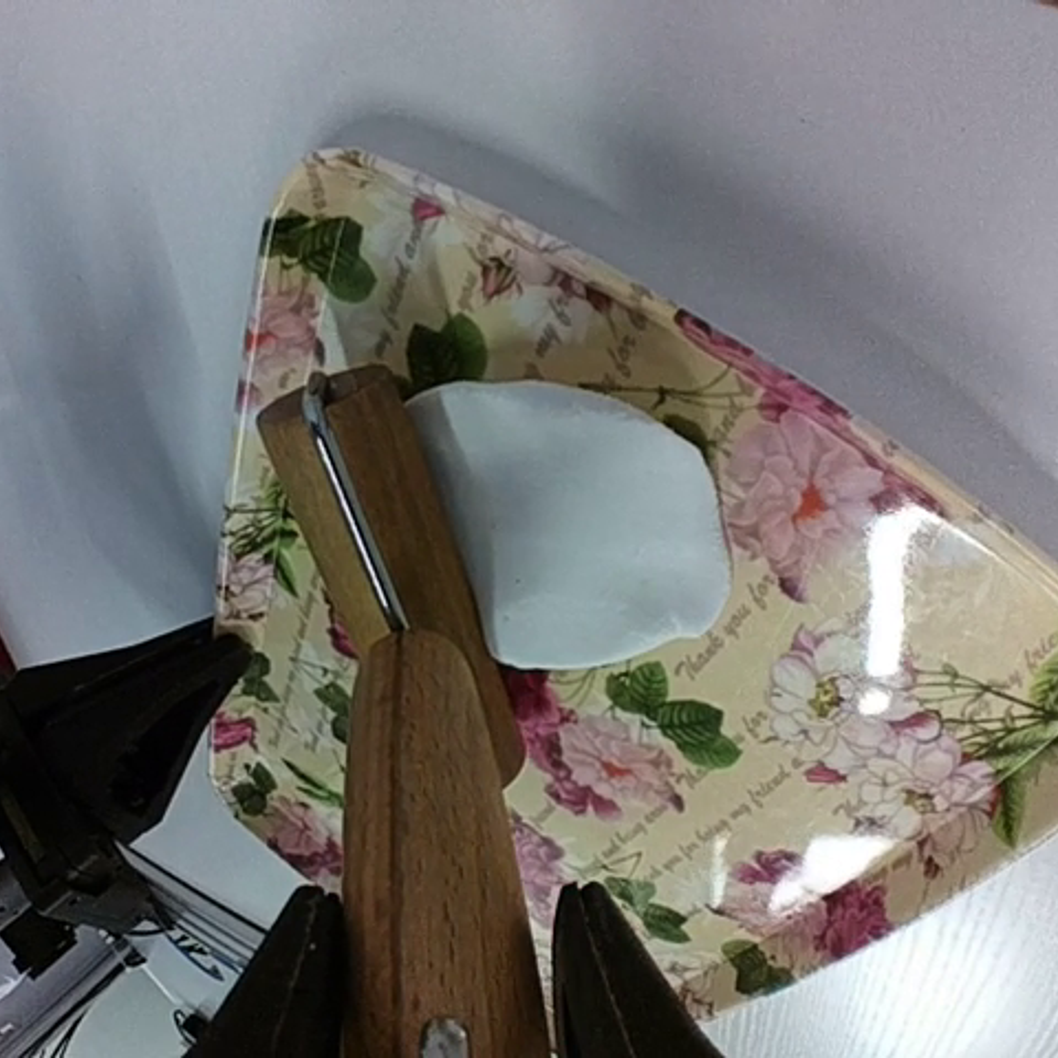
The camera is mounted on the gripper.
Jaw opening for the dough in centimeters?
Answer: ~5.4 cm
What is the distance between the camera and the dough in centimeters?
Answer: ~15.1 cm
